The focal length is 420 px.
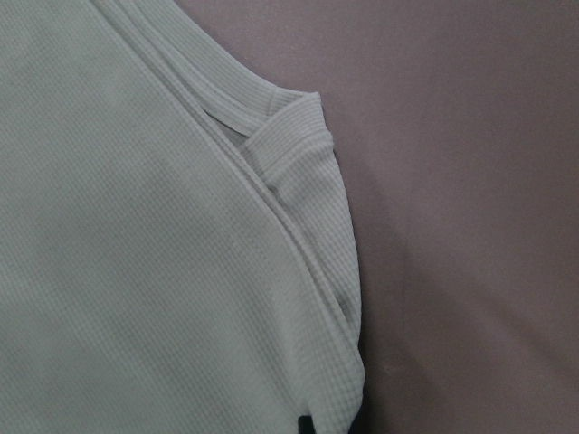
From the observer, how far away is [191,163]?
0.592ft

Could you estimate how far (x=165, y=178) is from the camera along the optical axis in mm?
182

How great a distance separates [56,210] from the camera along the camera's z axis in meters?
0.19

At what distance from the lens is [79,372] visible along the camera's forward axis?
7.02 inches

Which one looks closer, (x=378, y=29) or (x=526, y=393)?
(x=526, y=393)

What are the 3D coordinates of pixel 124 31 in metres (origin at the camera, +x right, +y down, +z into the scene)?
(-0.078, -0.086, 0.196)

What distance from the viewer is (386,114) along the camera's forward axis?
0.585ft

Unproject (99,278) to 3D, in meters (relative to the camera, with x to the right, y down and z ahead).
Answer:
(-0.084, 0.027, 0.184)

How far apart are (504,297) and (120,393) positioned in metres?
0.16

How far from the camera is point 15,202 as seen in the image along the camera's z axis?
7.48 inches

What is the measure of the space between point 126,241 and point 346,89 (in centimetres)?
11.7

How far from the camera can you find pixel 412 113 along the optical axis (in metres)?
0.18

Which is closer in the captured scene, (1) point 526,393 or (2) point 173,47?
(1) point 526,393

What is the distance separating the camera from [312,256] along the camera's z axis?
6.54 inches

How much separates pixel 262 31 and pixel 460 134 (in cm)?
9.8

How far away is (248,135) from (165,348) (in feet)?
0.32

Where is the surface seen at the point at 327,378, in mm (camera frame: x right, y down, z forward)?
(14, 60, 154)

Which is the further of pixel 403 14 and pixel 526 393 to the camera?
pixel 403 14

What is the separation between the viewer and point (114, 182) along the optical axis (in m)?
0.18

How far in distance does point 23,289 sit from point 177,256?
0.07m

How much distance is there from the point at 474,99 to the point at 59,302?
19.9 cm
